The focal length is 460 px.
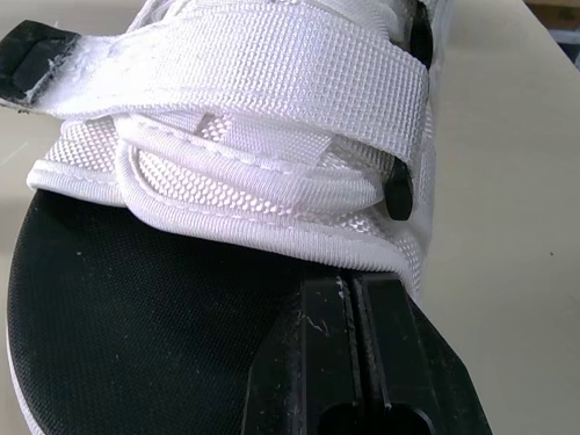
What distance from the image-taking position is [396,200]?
0.086 metres

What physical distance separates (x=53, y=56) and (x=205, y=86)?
0.037 metres

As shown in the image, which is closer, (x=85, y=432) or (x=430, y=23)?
(x=85, y=432)

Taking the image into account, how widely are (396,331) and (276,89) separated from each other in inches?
1.82

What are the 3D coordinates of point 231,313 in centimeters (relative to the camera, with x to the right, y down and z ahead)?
(-1.1, 1.9, 8.9)

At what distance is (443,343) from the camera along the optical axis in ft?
0.208

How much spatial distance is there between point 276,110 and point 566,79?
0.165 metres

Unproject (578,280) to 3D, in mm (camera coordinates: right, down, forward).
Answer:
(78, 17, 120)

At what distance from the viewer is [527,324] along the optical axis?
11.0 cm

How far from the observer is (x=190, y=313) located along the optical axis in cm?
9.0

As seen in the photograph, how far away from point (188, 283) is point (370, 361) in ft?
0.155

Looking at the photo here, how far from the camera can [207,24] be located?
0.092 metres

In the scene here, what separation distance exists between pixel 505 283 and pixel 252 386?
0.273 ft

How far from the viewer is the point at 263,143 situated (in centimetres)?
8.3

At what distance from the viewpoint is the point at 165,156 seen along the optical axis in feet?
0.285

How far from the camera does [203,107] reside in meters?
0.083

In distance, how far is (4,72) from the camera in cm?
9.3

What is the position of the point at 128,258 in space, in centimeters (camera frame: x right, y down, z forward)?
(-3.5, 0.9, 9.8)
